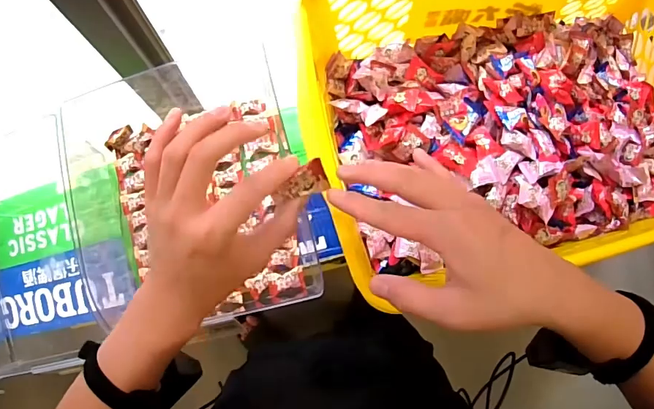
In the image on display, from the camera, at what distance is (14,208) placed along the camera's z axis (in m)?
0.577

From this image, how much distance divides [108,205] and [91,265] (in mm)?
90

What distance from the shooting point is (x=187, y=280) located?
0.283m

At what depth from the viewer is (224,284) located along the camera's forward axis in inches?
11.76

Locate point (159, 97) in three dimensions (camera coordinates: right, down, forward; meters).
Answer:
(-0.232, -0.154, 0.587)

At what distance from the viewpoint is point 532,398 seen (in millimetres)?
2026

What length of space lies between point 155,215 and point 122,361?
118 mm

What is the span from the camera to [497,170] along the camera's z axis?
421 millimetres

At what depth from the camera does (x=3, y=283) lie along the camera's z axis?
0.556 meters

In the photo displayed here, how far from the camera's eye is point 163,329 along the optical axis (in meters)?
0.297

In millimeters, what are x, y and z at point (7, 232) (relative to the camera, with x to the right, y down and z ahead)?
(-497, 36, 570)

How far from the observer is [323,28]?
0.434 m

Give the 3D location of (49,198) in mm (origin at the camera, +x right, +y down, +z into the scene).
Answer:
(-419, -15, 587)

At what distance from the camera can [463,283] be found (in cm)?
25.0
